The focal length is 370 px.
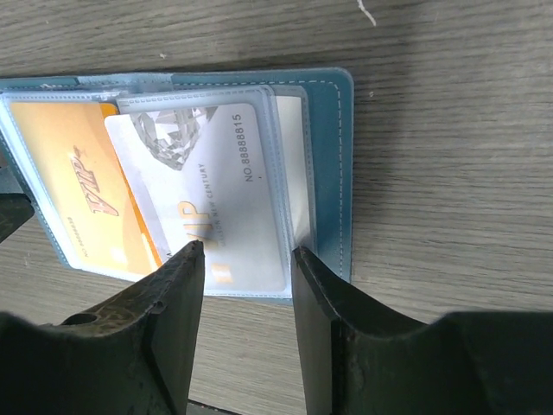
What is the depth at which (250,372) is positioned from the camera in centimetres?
22.0

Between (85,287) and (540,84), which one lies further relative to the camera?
(85,287)

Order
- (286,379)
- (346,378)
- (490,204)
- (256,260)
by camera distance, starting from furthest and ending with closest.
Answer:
(286,379), (256,260), (490,204), (346,378)

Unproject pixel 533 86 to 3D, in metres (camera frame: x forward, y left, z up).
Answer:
(0.100, -0.066, 0.031)

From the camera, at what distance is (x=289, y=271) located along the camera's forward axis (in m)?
0.15

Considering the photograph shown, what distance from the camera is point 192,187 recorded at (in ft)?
0.45

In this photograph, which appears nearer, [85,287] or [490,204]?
[490,204]

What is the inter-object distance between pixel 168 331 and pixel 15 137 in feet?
0.42

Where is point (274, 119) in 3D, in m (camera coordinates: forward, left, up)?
(0.114, 0.001, 0.027)

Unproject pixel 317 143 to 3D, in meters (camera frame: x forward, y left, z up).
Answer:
(0.118, -0.013, 0.020)

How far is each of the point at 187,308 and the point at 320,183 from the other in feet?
0.19

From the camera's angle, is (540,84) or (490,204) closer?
(540,84)

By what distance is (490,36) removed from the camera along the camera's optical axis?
0.10 metres

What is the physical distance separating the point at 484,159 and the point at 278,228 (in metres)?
0.07

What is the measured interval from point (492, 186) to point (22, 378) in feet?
0.41

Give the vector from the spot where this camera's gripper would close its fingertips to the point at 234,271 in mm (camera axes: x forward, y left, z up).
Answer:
(8, 6, -10)

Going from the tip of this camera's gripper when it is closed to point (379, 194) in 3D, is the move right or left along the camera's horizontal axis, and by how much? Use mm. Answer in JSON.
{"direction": "right", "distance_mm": 47}

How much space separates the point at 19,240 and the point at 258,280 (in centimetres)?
16.4

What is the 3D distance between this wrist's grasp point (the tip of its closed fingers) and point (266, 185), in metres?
0.03

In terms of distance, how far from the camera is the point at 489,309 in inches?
5.65

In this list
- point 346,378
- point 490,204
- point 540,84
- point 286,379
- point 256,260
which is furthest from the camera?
point 286,379

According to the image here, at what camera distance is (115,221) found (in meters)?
0.16

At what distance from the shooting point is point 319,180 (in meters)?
0.13

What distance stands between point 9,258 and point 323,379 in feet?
0.80

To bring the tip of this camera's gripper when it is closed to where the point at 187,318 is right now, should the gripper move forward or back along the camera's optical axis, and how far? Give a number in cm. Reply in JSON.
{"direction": "back", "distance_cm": 4.3}

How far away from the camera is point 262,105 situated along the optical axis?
0.369 feet

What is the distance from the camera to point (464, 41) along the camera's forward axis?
9.9 cm
